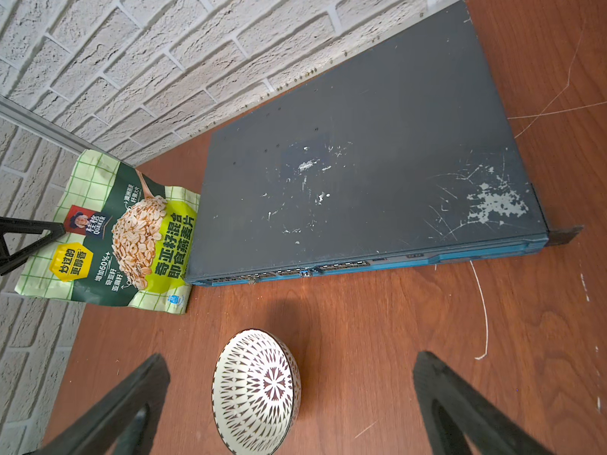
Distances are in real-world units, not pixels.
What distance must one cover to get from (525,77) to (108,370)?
2.670 feet

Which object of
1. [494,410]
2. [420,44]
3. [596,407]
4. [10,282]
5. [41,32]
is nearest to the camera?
[494,410]

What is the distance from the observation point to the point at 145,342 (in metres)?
0.485

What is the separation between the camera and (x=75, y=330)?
0.682 meters

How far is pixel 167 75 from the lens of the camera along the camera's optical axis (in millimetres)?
525

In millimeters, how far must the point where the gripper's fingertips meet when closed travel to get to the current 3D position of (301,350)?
245

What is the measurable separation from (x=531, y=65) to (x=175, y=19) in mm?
525

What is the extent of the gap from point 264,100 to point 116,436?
596 mm

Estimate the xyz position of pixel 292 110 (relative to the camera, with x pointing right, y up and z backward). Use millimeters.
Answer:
(-20, 179, -415)

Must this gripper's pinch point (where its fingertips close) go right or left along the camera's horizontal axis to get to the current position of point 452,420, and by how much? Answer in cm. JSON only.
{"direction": "right", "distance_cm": 5.2}

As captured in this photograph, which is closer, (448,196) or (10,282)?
(448,196)

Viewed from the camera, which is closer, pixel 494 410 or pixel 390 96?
pixel 494 410

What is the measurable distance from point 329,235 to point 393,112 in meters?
0.161

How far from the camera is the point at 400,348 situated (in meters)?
0.271

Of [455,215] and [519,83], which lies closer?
[455,215]

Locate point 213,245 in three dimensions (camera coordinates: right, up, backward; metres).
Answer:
(-0.147, -0.027, -0.407)

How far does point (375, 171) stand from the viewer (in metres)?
0.302

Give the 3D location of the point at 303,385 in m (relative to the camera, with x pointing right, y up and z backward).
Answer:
(-0.001, -0.175, -0.306)

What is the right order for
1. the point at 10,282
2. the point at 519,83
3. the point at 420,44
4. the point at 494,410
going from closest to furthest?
the point at 494,410 → the point at 519,83 → the point at 420,44 → the point at 10,282

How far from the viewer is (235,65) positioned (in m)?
0.498

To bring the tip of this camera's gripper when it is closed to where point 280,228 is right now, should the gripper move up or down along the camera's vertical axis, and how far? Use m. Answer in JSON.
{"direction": "up", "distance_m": 0.048}

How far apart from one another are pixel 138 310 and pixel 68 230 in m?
0.234

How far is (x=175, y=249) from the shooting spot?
1.425ft

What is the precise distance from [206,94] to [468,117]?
51.5 cm

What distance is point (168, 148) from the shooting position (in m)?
0.728

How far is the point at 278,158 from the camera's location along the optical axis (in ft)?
1.296

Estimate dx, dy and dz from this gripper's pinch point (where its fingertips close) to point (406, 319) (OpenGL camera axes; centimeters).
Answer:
(11.2, -4.2, -18.1)
